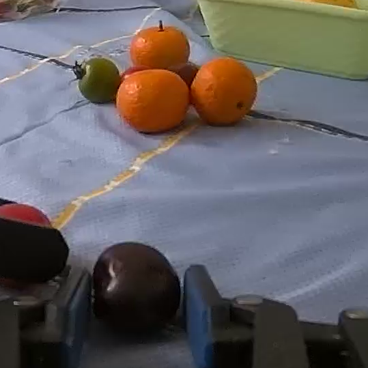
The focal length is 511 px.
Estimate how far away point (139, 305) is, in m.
0.14
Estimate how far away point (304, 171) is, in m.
0.23
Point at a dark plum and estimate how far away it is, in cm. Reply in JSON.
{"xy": [137, 285], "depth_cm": 13.6}
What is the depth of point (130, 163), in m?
0.24
